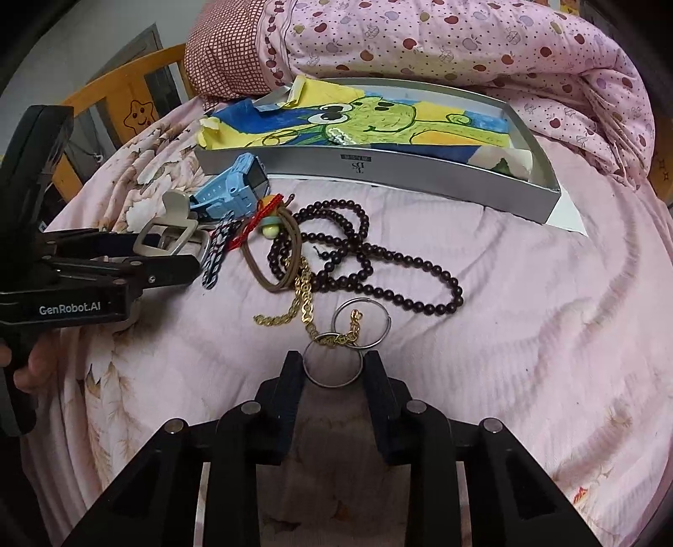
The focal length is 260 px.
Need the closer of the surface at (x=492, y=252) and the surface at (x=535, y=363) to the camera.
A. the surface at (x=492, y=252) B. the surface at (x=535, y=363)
B
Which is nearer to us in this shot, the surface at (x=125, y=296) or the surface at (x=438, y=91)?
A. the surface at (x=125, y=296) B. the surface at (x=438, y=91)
A
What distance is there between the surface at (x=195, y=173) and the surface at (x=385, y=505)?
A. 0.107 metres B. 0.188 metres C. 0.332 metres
C
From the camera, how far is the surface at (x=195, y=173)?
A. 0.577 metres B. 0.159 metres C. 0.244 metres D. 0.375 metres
C
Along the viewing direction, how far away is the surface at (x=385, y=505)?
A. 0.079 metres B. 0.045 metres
A
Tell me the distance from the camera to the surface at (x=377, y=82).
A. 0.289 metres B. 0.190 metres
A
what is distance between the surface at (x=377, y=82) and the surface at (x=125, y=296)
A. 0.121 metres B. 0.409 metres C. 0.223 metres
B
